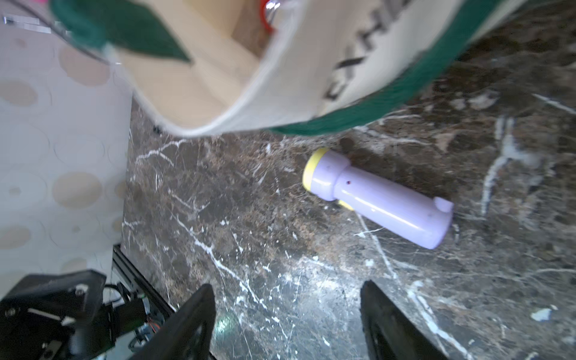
Input: Work out which of the surface at (242, 12) and the surface at (136, 348) is closer to the camera.
Output: surface at (242, 12)
Input: What distance is the surface at (472, 260) from the camera at? Use centimetres. Roughly is fine.
Output: 16
Input: Estimate, in the real 3D scene, the distance from the surface at (472, 260) to the surface at (242, 12). Use centimetres. Roughly is fine.
Output: 30
Input: does the surface at (525, 67) exceed 8 cm in distance from the camera
Yes or no?
Output: yes
